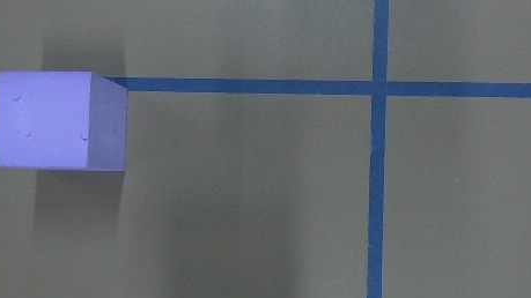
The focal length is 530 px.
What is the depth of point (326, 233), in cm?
37.1
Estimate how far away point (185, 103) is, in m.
0.386
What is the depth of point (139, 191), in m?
0.384
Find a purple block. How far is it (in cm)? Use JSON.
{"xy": [60, 119], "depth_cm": 33.1}
